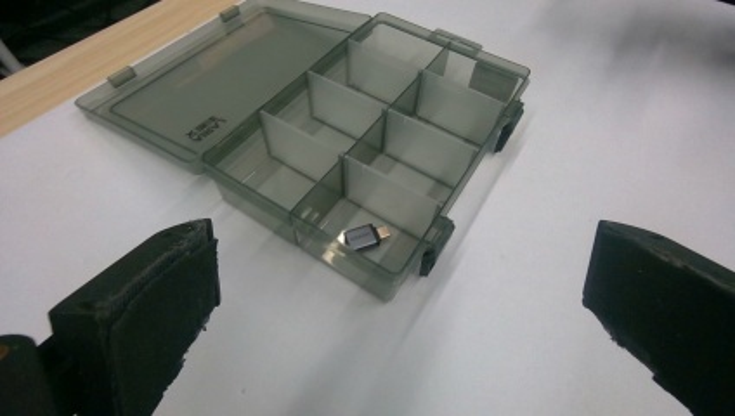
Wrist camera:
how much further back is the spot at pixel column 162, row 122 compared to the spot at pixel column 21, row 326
7.9 centimetres behind.
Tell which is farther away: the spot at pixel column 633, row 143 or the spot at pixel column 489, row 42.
I'd go with the spot at pixel column 489, row 42.
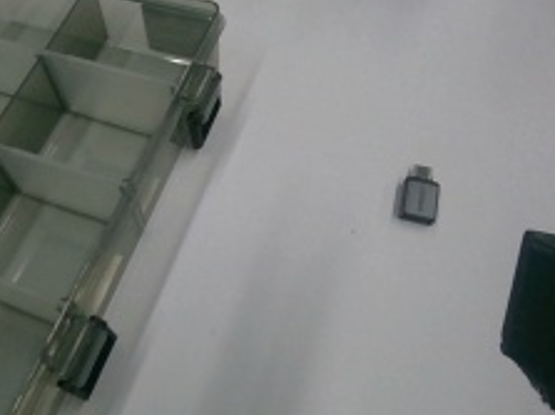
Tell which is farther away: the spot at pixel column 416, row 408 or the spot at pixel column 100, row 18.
I'd go with the spot at pixel column 100, row 18.
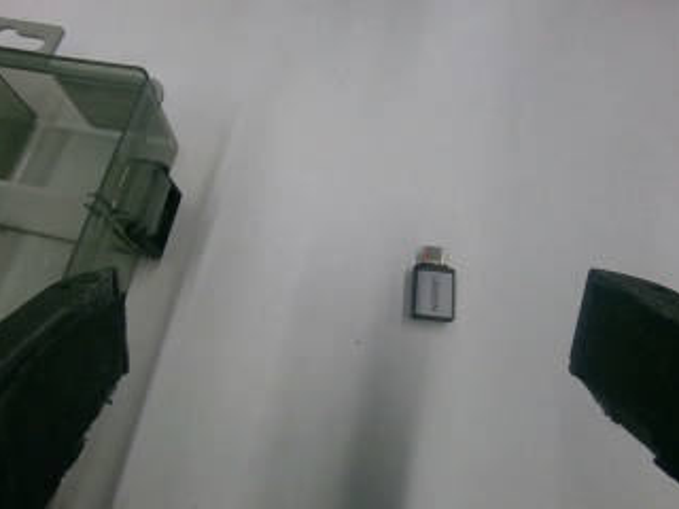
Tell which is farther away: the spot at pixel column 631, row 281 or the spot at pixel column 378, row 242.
I'd go with the spot at pixel column 378, row 242.
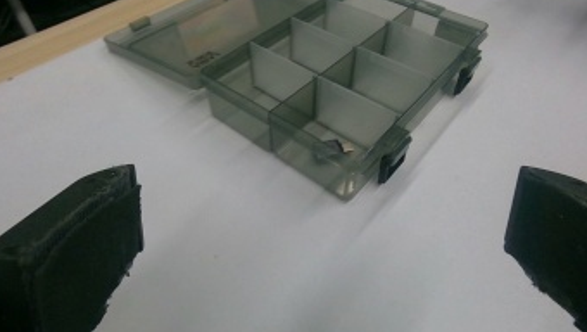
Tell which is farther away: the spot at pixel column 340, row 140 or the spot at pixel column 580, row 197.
I'd go with the spot at pixel column 340, row 140.
